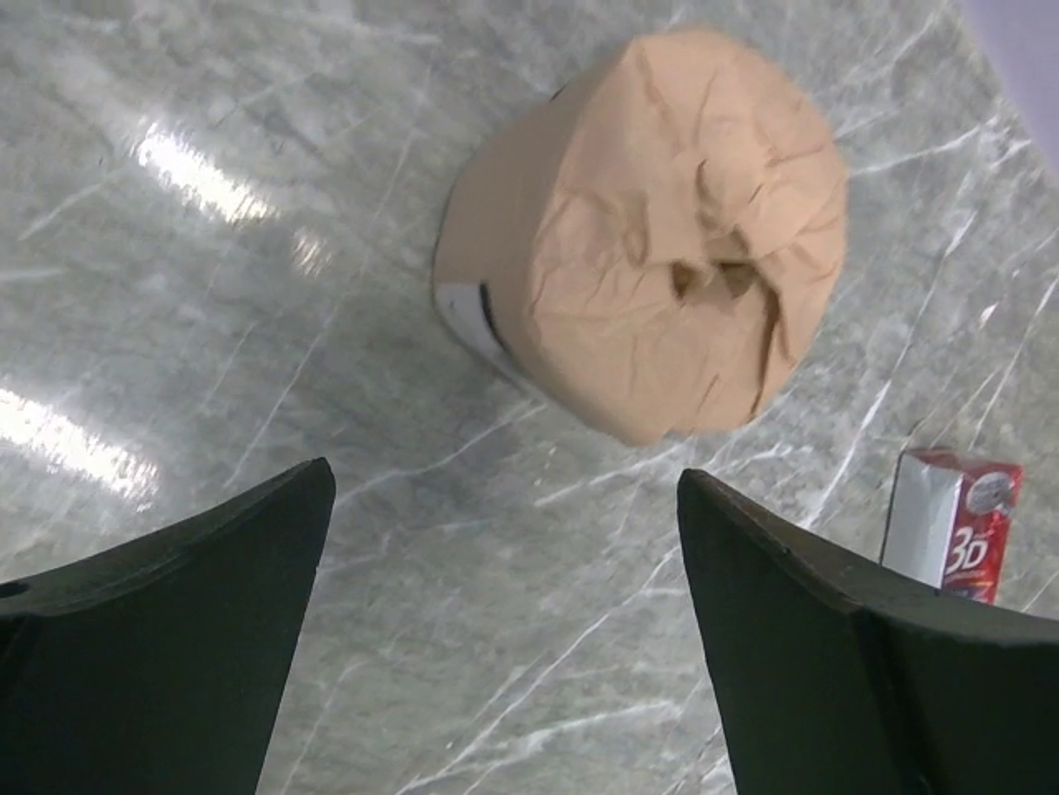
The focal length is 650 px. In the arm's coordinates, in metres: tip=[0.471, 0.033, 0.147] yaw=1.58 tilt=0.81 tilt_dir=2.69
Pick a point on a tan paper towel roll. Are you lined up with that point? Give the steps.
Tan paper towel roll: at (662, 232)
Where the gripper would land, going straight down: (382, 394)
Offset right in the picture ~ 0.044 m
Offset up in the picture ~ 0.057 m
Picture right, in the arm's axes = (cos(yaw), sin(yaw)) = (cos(1.58), sin(1.58)) = (-0.009, 1.000)
Picture up, in the arm's axes = (-sin(yaw), cos(yaw)) = (-1.000, -0.009)
Move = offset right * picture right + offset up * picture up = 0.044 * (-0.009, 1.000) + 0.057 * (-1.000, -0.009) = (-0.057, 0.043) m
Target = tip + move = (0.471, 0.033) + (-0.057, 0.043) = (0.414, 0.076) m
Length of the move = sqrt((-0.057)**2 + 0.043**2) = 0.071 m
Lined up (within 0.02 m)? 0.071 >= 0.02, so no
